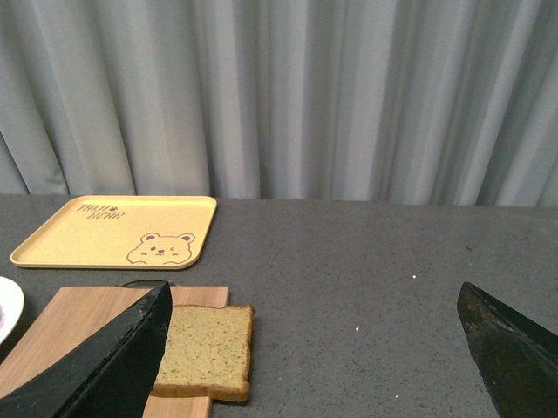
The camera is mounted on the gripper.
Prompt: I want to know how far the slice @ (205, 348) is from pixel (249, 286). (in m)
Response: 0.138m.

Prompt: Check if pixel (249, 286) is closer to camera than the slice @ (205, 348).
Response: Nope.

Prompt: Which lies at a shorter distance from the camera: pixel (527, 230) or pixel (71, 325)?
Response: Pixel (71, 325).

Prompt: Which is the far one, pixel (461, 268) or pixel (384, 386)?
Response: Pixel (461, 268).

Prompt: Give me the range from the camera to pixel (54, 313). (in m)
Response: 0.451m.

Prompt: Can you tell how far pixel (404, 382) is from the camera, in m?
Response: 0.378m.

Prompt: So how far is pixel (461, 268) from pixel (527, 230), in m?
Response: 0.201m.

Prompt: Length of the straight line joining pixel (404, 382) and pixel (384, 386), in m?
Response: 0.024m.

